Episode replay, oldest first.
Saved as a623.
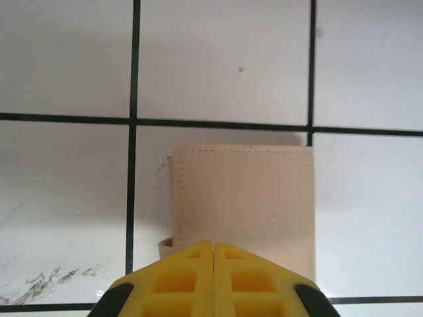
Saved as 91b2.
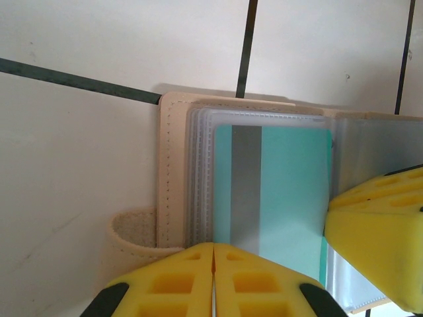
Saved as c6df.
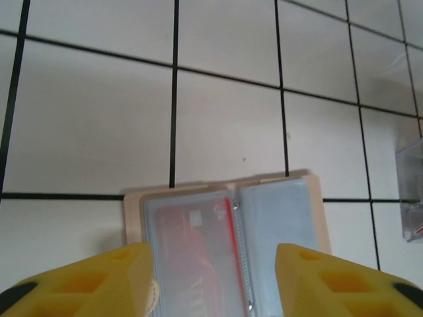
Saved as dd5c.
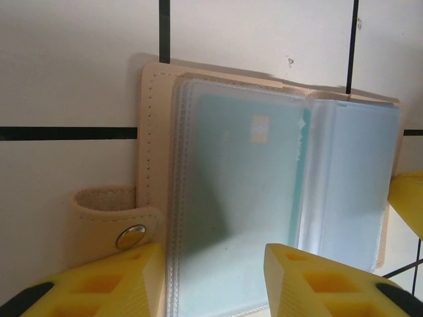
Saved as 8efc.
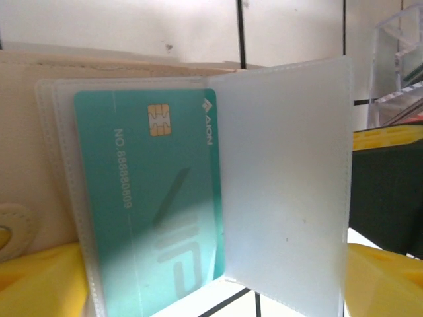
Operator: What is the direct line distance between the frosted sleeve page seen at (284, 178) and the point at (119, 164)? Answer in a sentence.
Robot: The frosted sleeve page seen at (284, 178) and the point at (119, 164) sit about 57 millimetres from each other.
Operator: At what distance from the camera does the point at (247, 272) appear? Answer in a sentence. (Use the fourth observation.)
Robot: The distance from the camera to the point at (247, 272) is 111 millimetres.
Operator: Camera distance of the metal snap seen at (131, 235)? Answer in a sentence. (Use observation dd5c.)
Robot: The camera is separated from the metal snap seen at (131, 235) by 84 millimetres.
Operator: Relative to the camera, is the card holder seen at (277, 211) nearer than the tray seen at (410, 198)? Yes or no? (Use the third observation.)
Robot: Yes.
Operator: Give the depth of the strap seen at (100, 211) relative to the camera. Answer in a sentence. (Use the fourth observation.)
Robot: The distance from the camera to the strap seen at (100, 211) is 81 millimetres.
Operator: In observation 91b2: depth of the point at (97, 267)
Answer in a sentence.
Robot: Seen from the camera, the point at (97, 267) lies at a depth of 89 millimetres.
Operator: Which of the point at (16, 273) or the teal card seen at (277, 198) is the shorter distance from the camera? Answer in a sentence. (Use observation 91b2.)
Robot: Between the point at (16, 273) and the teal card seen at (277, 198), the lens is nearest to the point at (16, 273).
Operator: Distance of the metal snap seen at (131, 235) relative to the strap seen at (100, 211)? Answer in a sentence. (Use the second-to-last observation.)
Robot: The vector from the strap seen at (100, 211) to the metal snap seen at (131, 235) has a length of 12 millimetres.
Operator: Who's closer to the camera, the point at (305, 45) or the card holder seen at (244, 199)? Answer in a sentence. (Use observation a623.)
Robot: Between the point at (305, 45) and the card holder seen at (244, 199), the lens is nearest to the card holder seen at (244, 199).
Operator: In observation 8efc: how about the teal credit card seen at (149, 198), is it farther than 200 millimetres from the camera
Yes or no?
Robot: No.
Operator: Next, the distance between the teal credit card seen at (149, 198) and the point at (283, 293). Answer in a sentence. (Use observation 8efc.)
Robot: The real-world distance between the teal credit card seen at (149, 198) and the point at (283, 293) is approximately 67 millimetres.
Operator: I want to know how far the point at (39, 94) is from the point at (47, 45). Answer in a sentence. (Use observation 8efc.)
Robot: As the crow flies, the point at (39, 94) to the point at (47, 45) is 16 millimetres.
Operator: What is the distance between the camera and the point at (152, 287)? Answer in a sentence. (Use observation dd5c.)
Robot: The point at (152, 287) lies at roughly 81 millimetres from the camera.
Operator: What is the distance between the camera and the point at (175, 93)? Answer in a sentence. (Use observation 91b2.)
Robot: From the look of it, the point at (175, 93) is 93 millimetres from the camera.
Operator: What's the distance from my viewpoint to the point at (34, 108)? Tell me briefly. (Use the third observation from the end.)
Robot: The point at (34, 108) sits 158 millimetres from the camera.
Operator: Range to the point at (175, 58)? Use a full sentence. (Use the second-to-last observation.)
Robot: The distance between the camera and the point at (175, 58) comes out to 92 millimetres.
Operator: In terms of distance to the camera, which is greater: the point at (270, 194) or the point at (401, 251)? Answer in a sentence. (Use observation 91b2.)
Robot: Comparing the point at (401, 251) and the point at (270, 194), the more distant object is the point at (270, 194).
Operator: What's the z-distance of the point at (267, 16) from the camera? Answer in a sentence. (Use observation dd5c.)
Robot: The camera sees the point at (267, 16) at a depth of 107 millimetres.
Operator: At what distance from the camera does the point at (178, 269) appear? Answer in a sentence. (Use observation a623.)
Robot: Measured from the camera, the point at (178, 269) is 72 millimetres away.
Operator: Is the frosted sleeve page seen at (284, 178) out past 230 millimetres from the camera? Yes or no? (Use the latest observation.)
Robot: No.
